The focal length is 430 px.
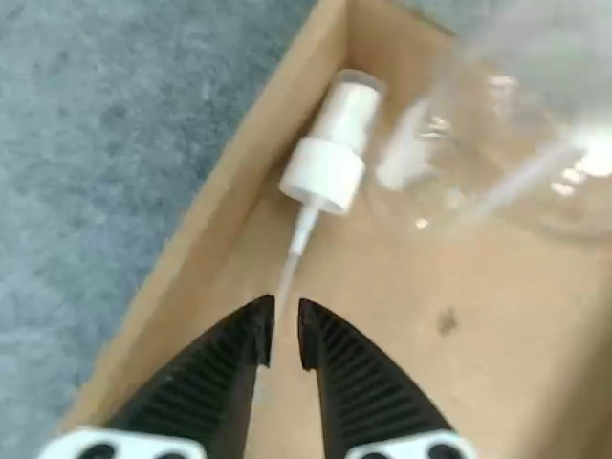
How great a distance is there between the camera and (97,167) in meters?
0.146

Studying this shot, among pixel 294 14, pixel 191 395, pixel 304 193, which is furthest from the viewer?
pixel 294 14

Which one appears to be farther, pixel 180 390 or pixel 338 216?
pixel 338 216

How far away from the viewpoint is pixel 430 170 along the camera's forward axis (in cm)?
14.3

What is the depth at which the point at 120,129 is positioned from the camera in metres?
0.146

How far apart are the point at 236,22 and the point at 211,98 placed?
2.7 cm

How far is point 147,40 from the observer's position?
0.147 m

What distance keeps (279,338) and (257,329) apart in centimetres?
3.6

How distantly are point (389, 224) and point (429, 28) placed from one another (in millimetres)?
61

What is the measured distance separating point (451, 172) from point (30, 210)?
0.464ft

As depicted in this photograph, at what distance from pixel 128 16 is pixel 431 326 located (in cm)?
14.6

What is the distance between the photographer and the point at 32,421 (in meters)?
0.144

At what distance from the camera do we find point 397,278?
14.5 cm

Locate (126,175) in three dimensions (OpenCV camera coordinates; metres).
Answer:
(-0.064, -0.018, 0.146)

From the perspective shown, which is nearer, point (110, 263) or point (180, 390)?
point (180, 390)

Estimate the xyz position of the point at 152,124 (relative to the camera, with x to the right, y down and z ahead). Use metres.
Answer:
(-0.056, -0.036, 0.146)

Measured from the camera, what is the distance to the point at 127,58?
0.146 m

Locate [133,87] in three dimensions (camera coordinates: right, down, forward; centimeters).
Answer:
(-6.2, -4.8, 14.6)

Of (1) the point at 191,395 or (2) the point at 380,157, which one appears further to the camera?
(2) the point at 380,157

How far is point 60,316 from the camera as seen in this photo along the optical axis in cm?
14.5

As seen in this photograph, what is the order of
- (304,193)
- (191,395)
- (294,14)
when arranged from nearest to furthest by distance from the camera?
(191,395)
(304,193)
(294,14)

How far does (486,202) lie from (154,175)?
112 millimetres

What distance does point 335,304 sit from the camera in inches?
5.69
